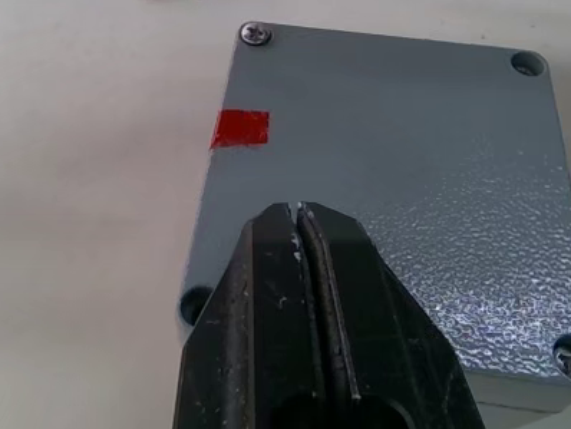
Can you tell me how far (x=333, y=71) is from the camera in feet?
0.419

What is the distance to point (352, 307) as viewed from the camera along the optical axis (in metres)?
0.069

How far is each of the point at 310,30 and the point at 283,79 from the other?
1.8cm

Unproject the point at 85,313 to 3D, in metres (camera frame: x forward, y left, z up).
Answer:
(0.145, 0.052, -0.026)

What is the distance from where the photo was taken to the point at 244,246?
8.3cm

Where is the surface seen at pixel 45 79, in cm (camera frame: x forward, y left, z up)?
(18.7, 8.3, 4.7)

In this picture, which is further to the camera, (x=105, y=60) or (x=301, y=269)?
(x=105, y=60)

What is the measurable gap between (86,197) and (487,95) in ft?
0.367

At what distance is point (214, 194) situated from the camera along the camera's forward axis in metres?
0.107

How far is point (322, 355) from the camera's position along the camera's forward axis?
0.065m

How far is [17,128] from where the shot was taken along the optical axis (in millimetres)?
175

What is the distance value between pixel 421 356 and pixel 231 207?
49mm

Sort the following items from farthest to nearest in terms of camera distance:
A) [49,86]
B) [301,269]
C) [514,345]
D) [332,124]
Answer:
1. [49,86]
2. [332,124]
3. [514,345]
4. [301,269]

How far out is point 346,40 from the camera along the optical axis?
0.133 metres

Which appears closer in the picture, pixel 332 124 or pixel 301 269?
pixel 301 269

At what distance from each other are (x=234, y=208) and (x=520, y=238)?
0.054m

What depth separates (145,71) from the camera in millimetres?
192

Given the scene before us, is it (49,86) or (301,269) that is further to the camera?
(49,86)

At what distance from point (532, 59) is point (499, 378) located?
0.247 ft

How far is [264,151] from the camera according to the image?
0.376ft

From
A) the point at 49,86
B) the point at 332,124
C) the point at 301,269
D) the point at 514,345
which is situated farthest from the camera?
the point at 49,86

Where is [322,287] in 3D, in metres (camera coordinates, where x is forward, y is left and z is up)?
(0.073, -0.005, -0.009)

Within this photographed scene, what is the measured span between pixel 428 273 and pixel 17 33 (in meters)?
0.174
